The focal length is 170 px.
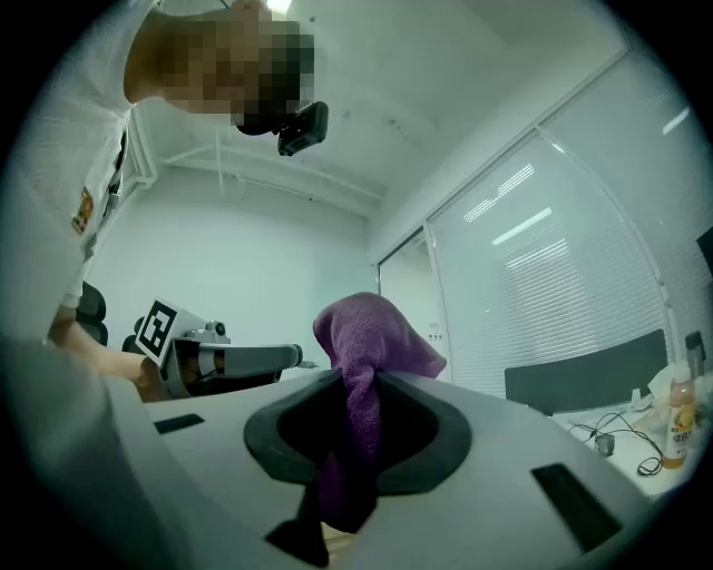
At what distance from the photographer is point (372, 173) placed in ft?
7.407

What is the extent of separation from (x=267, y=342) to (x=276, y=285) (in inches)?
25.58

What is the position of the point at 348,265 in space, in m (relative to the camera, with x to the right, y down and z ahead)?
(-0.134, -0.252, 2.246)

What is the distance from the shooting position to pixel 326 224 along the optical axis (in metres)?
2.391

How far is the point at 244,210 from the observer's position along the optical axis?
1.997 meters

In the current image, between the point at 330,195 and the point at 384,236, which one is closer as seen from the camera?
the point at 384,236

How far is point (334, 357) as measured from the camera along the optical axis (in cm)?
11.7

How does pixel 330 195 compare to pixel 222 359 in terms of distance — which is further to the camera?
pixel 330 195

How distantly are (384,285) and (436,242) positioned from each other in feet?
3.210

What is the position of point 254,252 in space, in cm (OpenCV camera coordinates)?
(-128.4, -39.9, 188.1)

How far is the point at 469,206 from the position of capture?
3.655ft

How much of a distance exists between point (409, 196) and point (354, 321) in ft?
6.942

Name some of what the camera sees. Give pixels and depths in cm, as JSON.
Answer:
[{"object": "purple cloth", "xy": [363, 328], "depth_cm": 11.3}]

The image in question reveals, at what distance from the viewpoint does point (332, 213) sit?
8.233ft

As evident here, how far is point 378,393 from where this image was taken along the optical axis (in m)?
0.093

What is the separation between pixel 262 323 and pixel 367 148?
2564 millimetres

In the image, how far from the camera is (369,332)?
11.1 centimetres
